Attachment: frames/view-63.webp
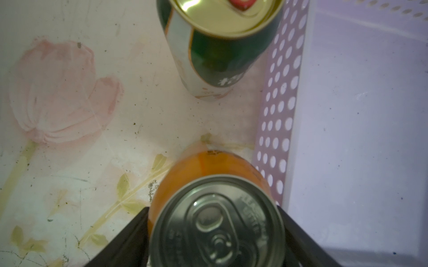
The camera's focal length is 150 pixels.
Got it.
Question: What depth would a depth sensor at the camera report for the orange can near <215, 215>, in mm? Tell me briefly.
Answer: 63 mm.

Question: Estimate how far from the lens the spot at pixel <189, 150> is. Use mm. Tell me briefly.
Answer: Close to 172 mm.

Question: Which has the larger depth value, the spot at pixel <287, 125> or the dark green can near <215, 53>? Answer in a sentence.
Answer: The spot at pixel <287, 125> is further away.

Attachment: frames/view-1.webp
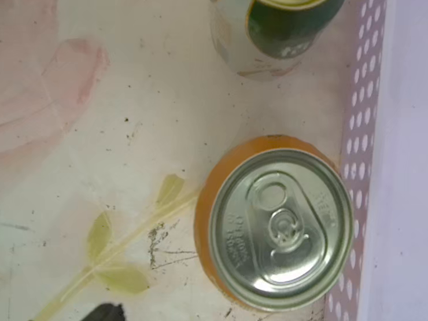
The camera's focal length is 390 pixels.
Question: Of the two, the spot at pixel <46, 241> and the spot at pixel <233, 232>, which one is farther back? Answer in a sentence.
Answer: I think the spot at pixel <46, 241>.

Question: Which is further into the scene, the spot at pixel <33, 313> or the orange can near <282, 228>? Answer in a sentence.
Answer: The spot at pixel <33, 313> is deeper.

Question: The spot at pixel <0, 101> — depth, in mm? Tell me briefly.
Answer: About 264 mm from the camera.

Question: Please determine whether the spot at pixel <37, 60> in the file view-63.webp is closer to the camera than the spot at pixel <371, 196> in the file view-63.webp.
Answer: yes

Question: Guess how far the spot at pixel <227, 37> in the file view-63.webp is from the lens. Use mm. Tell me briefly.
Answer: Roughly 63 mm from the viewpoint.

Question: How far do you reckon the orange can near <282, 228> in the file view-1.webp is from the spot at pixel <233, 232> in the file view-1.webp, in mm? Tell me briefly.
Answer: About 18 mm.

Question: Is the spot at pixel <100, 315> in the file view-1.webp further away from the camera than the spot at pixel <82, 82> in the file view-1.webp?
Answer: no

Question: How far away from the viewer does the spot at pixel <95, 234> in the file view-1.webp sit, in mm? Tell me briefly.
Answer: Somewhere near 261 mm.

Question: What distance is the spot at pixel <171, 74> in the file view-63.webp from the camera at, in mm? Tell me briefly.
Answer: 172 mm, roughly.

